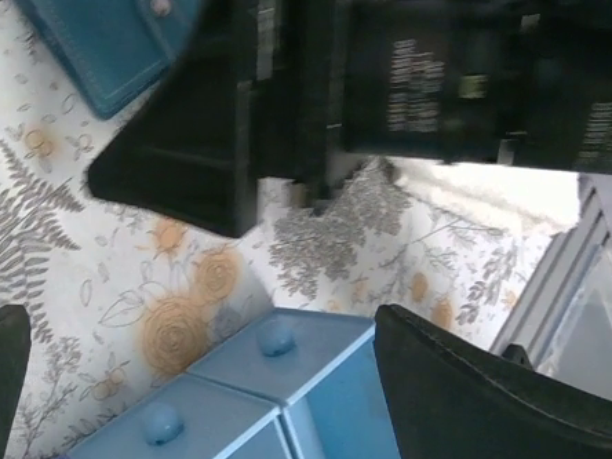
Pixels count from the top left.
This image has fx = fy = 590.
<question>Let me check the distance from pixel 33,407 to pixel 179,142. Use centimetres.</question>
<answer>14.6</answer>
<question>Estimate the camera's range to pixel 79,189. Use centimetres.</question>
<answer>27.1</answer>
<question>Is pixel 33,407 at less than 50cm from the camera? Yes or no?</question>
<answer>Yes.</answer>
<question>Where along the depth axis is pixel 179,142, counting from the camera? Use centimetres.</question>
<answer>20.9</answer>
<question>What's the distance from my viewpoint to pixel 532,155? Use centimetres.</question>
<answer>20.2</answer>
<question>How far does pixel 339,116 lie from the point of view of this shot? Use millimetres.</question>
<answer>206</answer>
